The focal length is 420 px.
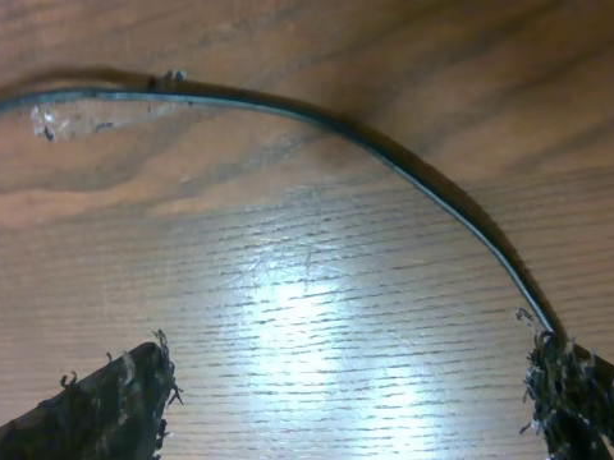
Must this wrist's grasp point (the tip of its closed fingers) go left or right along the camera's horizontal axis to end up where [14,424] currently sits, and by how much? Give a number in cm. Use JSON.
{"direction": "left", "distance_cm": 5.1}

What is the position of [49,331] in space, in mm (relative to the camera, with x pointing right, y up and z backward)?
(-128, -51, -217)

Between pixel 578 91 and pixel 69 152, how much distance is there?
0.639ft

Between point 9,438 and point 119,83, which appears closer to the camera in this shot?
point 9,438

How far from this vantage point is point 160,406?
94 mm

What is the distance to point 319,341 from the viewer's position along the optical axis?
0.589 ft

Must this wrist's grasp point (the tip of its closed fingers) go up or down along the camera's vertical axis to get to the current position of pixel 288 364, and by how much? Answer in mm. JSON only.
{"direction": "down", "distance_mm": 26}

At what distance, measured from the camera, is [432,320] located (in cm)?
16.4

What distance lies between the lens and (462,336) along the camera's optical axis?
163 millimetres

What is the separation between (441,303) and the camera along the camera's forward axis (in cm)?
16.1

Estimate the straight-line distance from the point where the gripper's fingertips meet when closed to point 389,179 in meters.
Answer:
0.081

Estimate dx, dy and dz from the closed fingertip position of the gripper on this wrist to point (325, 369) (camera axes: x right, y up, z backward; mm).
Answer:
(2, -27, -89)

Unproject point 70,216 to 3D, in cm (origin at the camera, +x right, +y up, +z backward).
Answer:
(-10.4, 0.6, -19.1)

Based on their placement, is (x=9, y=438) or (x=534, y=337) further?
(x=534, y=337)

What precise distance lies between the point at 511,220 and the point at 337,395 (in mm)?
107

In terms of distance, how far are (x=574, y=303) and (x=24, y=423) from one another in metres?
0.165

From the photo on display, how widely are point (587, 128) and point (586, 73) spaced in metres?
0.017

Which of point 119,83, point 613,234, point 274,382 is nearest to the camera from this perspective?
point 613,234

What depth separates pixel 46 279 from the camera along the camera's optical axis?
0.675 ft

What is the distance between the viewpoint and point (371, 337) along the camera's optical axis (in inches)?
6.81

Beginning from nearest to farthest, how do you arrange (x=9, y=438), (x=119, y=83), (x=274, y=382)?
1. (x=9, y=438)
2. (x=119, y=83)
3. (x=274, y=382)

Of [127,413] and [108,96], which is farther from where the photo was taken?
[108,96]

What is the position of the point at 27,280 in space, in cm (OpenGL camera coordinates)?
(-13.4, -2.4, -20.9)

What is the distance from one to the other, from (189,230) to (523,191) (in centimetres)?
13.1

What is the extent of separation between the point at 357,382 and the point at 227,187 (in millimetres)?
101

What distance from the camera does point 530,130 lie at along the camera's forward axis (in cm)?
13.4

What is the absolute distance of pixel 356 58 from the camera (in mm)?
141
